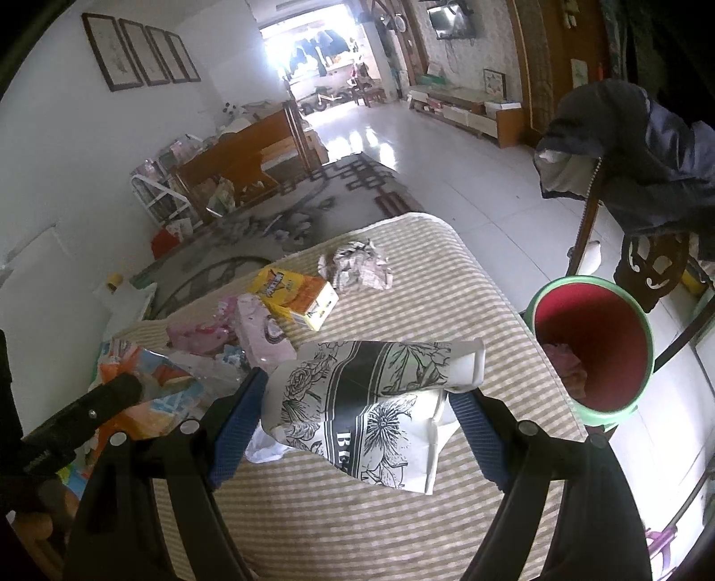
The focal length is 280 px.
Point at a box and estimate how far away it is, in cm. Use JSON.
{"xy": [306, 299], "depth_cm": 32.6}
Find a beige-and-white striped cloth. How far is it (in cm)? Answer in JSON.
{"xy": [299, 519], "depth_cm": 20.2}
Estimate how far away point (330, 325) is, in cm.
34.1
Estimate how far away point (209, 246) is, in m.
0.609
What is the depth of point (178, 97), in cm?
136.3
